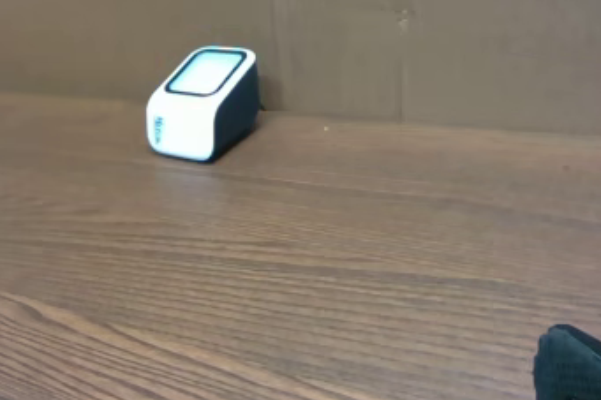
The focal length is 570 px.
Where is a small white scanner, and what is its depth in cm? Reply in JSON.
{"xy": [203, 106], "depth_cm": 58.2}
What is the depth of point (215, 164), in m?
0.592
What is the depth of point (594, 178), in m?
0.489
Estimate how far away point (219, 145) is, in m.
0.596
